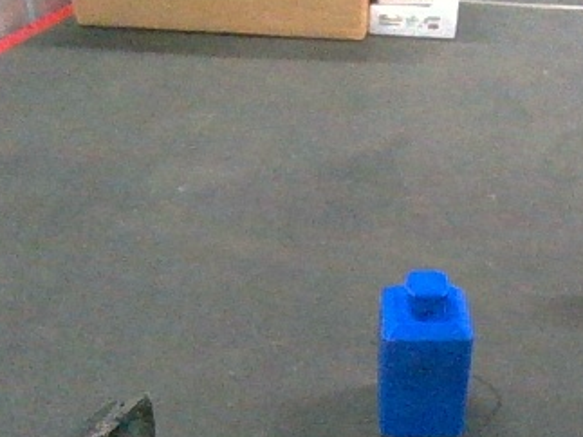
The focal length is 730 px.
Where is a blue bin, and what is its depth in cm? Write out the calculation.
Pixel: (425, 318)
Opposite edges: (379, 354), (469, 357)
Size in pixels = √((469 - 379)² + (357 - 354)²) = 90 px
True size ≈ 4.6 cm
Distance = focal length × true size / size in pixels = 730 × 4.6 / 90 = 37.3 cm
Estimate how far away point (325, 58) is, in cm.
105.0
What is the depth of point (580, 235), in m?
0.615
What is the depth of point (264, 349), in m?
0.470
